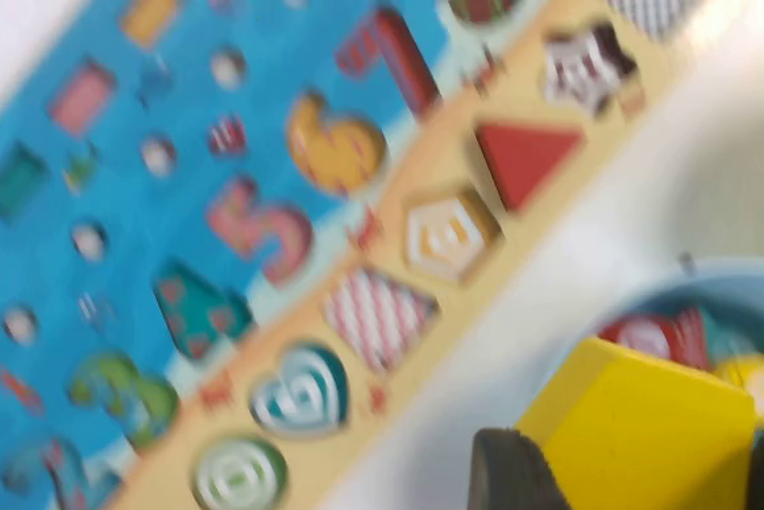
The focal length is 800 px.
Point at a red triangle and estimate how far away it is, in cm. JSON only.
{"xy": [522, 154], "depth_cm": 27.8}
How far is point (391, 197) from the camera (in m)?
0.282
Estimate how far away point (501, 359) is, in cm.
29.1
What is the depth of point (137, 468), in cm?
29.5
